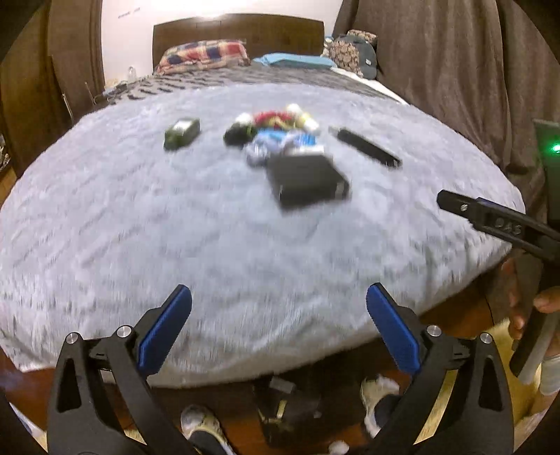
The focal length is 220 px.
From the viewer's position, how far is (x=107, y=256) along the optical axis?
0.147 metres

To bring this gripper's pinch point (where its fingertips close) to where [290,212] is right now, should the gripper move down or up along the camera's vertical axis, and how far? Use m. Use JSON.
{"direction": "up", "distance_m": 0.047}

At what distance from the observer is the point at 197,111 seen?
402 mm

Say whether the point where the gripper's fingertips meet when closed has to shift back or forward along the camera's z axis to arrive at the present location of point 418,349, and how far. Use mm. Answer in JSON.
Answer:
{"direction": "back", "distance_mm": 77}

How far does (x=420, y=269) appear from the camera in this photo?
7.37 inches

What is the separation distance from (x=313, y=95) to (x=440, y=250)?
53.8 cm

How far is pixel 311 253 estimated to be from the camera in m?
0.178

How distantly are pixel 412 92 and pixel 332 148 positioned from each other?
107.6 centimetres

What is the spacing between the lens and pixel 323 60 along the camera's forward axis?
125.7 centimetres

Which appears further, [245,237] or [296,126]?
[296,126]

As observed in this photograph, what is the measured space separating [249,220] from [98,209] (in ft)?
0.596

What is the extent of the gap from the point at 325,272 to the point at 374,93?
107.7cm

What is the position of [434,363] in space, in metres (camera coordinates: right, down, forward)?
(0.049, 0.044, 0.044)

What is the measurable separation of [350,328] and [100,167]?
396 millimetres

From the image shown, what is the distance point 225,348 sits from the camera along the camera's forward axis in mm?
140

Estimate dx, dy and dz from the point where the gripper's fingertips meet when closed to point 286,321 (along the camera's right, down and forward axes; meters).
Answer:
(0.005, 0.040, 0.026)

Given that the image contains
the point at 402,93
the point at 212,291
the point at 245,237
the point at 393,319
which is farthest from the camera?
the point at 402,93

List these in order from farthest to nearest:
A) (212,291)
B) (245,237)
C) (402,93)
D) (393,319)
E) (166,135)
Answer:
(402,93) > (166,135) > (245,237) > (212,291) > (393,319)

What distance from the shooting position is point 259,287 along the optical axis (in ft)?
0.519

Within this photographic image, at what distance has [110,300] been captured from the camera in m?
0.127

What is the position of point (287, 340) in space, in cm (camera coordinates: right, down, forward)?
(0.6, 9.1, 15.4)

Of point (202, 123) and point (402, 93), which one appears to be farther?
point (402, 93)

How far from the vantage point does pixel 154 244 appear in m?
0.164

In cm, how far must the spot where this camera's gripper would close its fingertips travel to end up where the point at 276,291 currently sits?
3.3

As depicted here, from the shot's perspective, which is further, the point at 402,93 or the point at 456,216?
the point at 402,93

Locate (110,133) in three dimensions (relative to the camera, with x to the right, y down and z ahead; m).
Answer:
(-0.376, -0.205, 0.333)

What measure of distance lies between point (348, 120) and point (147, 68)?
183.9 cm
